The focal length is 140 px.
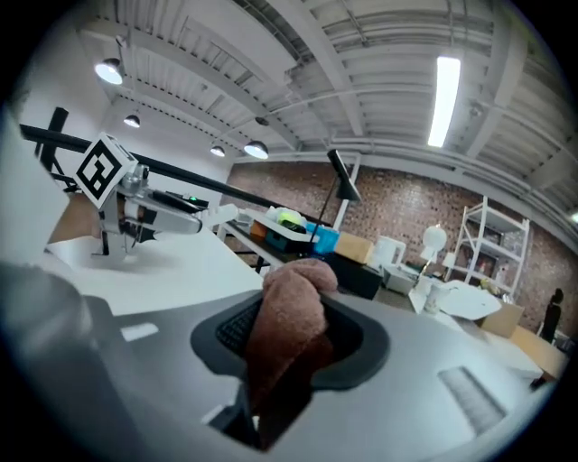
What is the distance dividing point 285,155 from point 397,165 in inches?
111.20

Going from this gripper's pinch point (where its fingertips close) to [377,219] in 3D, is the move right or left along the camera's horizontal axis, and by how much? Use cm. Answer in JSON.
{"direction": "right", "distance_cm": 154.5}

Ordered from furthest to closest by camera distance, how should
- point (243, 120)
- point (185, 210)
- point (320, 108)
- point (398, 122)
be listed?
point (243, 120), point (320, 108), point (398, 122), point (185, 210)

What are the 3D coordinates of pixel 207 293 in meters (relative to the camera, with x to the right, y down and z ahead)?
(-0.129, 0.106, 0.179)

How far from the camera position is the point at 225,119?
327.2 centimetres

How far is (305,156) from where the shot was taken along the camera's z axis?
11.045 ft

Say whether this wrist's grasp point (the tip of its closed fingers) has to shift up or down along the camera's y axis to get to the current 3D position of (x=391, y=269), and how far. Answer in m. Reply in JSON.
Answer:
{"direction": "down", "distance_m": 0.173}

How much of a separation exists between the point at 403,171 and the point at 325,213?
1712mm

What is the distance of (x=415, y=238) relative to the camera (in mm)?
1743

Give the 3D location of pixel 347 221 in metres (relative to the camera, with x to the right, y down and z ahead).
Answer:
(1.085, -0.073, 2.502)

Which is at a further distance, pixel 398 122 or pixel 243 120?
pixel 243 120

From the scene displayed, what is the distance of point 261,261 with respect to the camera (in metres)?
1.52

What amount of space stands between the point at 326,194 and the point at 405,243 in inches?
70.31

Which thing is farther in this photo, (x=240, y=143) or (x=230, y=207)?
(x=240, y=143)

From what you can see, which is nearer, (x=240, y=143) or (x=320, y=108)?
(x=320, y=108)

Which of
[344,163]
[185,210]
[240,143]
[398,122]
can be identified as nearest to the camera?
[185,210]

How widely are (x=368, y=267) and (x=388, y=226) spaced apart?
2.15m

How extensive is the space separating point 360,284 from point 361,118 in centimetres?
259.8

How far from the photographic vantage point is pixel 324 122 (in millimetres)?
2254

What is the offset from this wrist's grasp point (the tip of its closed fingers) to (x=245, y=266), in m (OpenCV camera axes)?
(-0.103, 0.047, 0.207)

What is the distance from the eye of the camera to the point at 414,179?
5.988 feet

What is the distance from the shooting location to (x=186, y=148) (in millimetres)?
4004

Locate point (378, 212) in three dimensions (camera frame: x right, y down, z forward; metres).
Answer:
(1.563, -0.227, 2.169)

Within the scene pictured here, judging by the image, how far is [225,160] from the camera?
5231 mm

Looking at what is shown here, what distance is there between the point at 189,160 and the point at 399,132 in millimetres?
6355

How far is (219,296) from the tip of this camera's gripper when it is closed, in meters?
0.14

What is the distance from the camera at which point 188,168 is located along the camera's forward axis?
429.9cm
